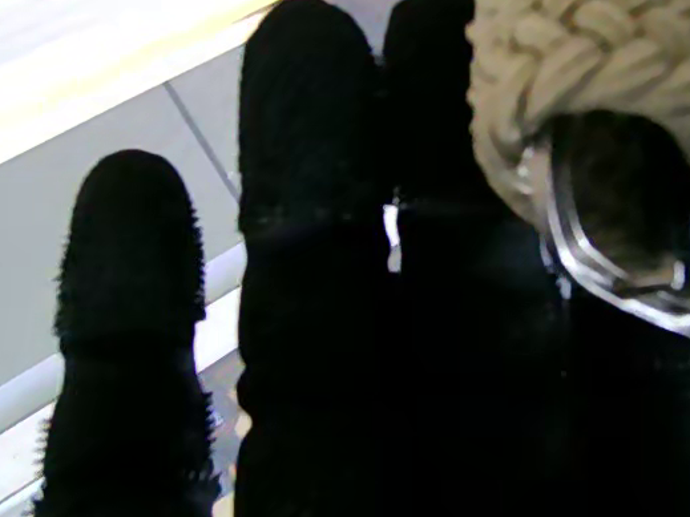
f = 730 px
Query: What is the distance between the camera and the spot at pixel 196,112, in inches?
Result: About 14.6in.
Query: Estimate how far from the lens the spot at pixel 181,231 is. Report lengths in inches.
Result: About 4.7in.
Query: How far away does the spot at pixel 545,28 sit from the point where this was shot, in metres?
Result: About 0.065m.
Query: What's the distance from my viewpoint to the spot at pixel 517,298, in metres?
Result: About 0.095m.
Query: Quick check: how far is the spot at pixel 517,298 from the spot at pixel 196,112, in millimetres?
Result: About 303mm.
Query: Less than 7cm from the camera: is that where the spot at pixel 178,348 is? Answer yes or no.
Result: No.
